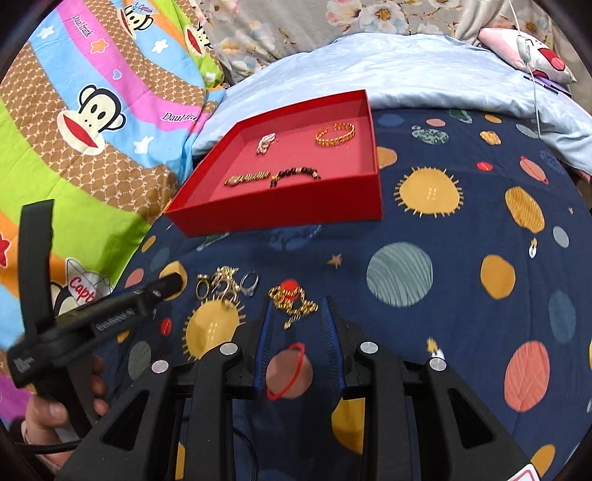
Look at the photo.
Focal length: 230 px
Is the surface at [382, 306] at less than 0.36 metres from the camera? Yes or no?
Yes
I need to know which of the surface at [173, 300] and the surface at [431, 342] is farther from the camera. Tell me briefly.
It's the surface at [173, 300].
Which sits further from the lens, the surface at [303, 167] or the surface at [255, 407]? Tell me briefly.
I'd go with the surface at [303, 167].
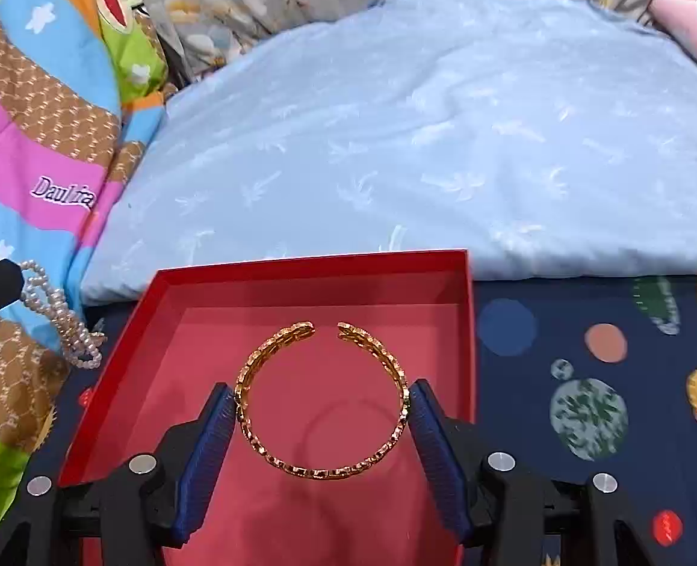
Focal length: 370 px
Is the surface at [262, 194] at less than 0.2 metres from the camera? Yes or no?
No
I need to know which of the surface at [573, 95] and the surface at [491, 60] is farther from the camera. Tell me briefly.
It's the surface at [491, 60].
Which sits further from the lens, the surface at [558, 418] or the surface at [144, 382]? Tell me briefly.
I'd go with the surface at [144, 382].
